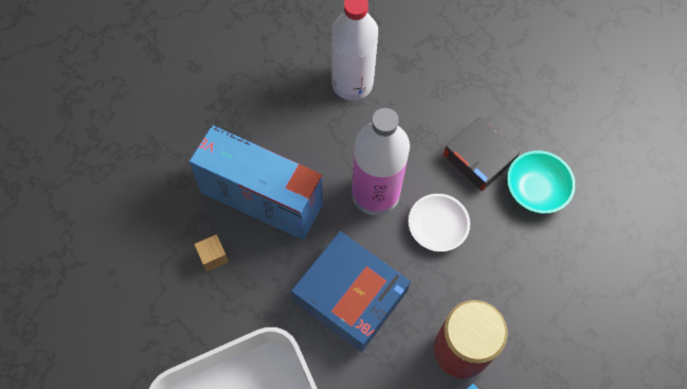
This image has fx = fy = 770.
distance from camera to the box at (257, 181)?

Roughly 0.962 m from the viewpoint.

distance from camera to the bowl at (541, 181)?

Roughly 1.074 m from the viewpoint.

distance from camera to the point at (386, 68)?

Roughly 1.149 m from the viewpoint.

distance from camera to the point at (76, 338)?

Roughly 0.983 m from the viewpoint.

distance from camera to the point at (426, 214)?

Roughly 1.052 m from the viewpoint.

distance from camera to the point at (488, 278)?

Roughly 1.021 m from the viewpoint.

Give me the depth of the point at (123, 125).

Around 1.103 m.

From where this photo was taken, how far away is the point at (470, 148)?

Looks like 1.063 m.

